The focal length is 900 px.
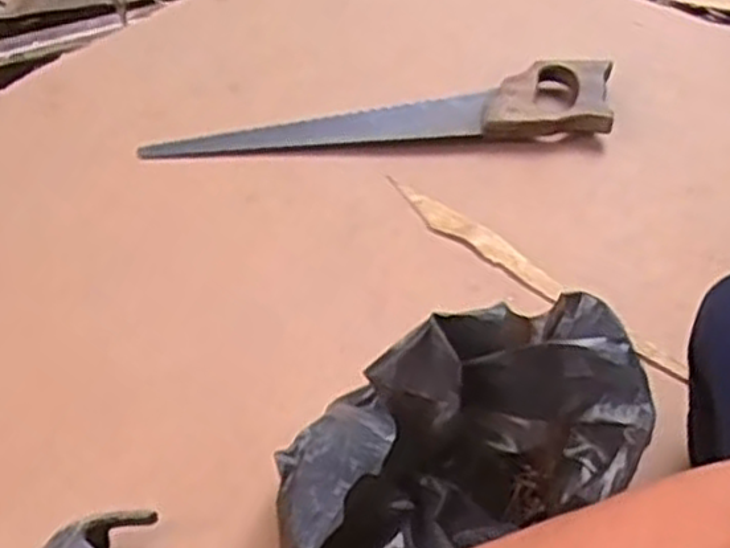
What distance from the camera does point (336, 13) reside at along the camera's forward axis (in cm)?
93.8

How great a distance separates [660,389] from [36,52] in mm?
1037

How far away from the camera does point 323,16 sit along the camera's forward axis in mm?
926

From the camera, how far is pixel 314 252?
67.4 cm

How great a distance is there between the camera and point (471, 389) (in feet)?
1.406

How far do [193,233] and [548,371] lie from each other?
0.331m

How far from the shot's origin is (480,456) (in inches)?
21.46

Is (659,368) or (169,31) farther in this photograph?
(169,31)

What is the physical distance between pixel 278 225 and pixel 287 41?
0.892ft

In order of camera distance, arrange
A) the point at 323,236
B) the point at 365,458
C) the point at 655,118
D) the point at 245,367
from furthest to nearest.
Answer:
the point at 655,118
the point at 323,236
the point at 245,367
the point at 365,458

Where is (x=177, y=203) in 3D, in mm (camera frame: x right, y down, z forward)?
(-142, -54, 690)

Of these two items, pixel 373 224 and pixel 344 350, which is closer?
pixel 344 350

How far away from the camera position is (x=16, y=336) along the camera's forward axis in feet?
1.951

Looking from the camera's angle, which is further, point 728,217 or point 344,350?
point 728,217

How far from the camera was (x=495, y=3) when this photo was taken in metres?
0.961

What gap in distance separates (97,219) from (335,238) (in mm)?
178

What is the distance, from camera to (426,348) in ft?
1.458

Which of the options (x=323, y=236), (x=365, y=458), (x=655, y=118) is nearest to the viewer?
(x=365, y=458)

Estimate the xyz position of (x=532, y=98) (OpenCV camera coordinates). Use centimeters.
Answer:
(14.8, -15.5, 78.9)

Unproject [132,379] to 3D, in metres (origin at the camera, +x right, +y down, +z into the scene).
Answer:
(-0.147, 0.066, 0.581)

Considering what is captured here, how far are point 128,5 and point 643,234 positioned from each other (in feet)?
3.132

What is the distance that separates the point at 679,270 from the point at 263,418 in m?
0.337

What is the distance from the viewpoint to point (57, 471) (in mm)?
530
